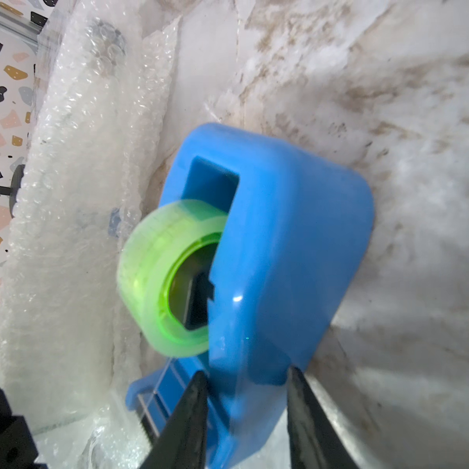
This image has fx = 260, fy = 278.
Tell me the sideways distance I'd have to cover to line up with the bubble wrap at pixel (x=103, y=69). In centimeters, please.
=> 9.8 cm to the left
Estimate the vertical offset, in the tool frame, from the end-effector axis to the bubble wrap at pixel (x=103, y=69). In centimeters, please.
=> 10.1 cm up
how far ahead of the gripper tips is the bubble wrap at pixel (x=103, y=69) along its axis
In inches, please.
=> 5.4 in
